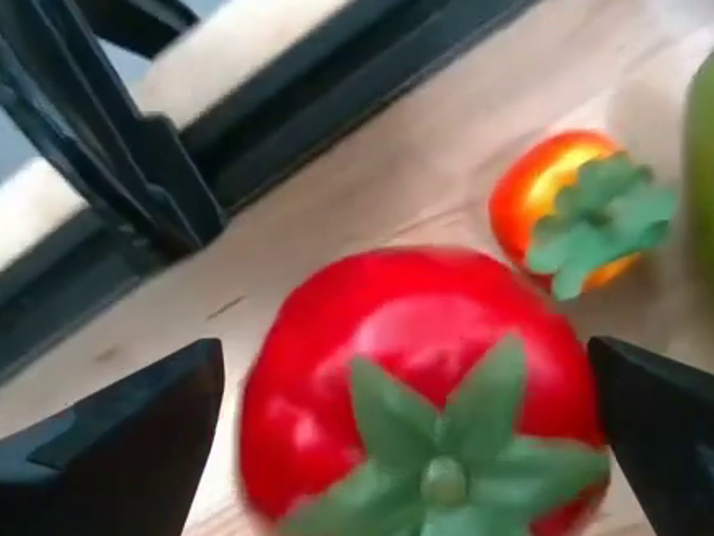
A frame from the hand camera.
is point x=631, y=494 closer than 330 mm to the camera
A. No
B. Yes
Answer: B
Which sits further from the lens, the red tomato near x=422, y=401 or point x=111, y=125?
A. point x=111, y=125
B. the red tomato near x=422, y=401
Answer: A
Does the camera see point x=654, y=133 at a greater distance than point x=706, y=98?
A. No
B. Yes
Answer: B
